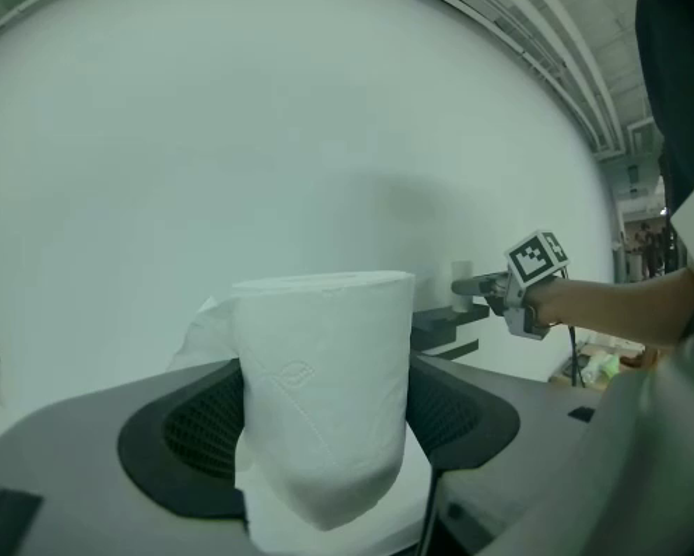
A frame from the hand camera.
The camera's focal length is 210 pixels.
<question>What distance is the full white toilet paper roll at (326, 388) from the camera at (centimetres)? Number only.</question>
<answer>6.5</answer>
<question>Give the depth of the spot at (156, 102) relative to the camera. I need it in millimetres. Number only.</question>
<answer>234</answer>
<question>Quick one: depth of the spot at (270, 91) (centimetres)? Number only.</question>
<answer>31.9</answer>
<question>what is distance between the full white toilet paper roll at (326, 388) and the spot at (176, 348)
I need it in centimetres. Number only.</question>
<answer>35.4</answer>
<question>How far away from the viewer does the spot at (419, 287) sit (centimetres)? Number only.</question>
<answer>43.8</answer>
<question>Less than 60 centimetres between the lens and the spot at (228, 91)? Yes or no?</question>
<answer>yes</answer>
